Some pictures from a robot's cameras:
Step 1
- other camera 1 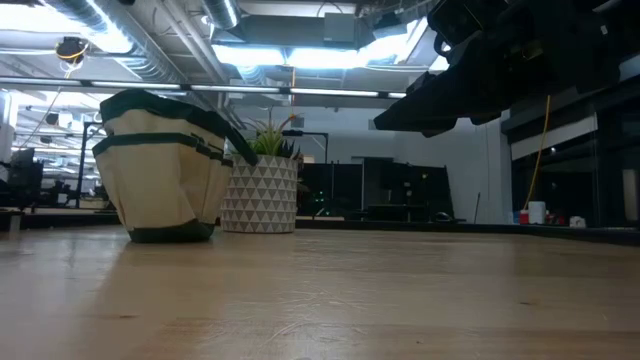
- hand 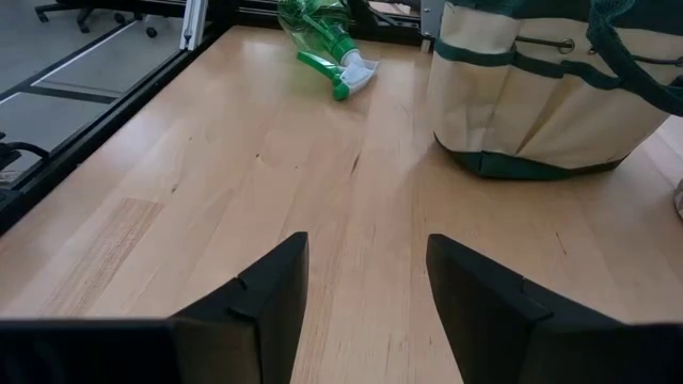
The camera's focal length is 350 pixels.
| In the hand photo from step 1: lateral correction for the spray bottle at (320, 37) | left 3.6 cm |
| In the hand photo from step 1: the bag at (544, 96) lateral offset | right 13.9 cm |
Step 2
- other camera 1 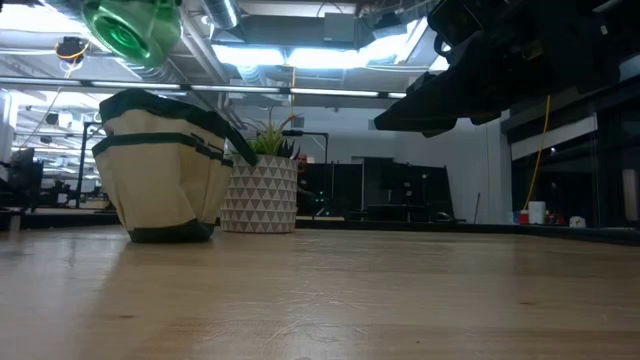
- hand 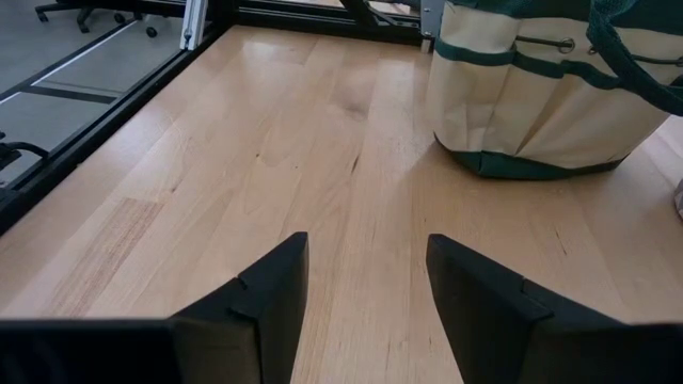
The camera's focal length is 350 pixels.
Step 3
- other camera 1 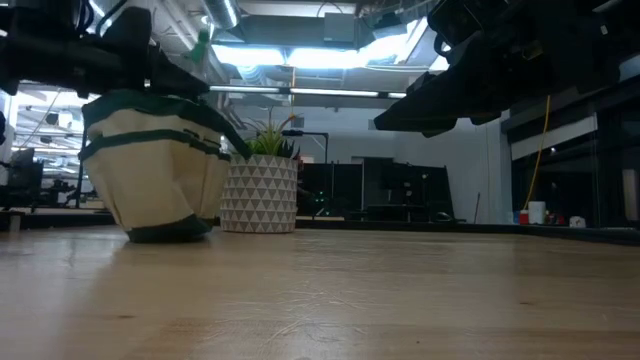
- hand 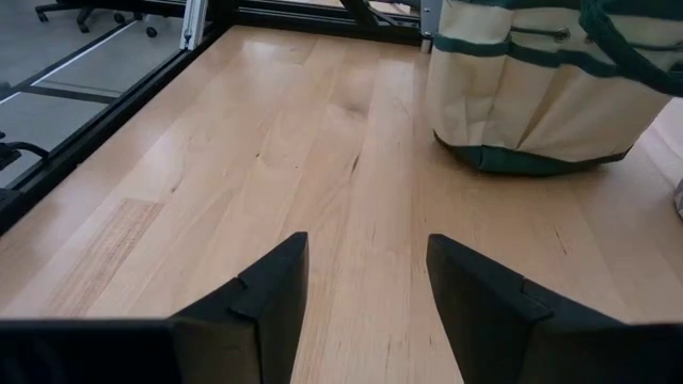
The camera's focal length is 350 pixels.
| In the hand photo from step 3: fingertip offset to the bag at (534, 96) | right 13.3 cm; up 3.1 cm; forward 16.8 cm |
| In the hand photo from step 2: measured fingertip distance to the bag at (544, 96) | 21.7 cm |
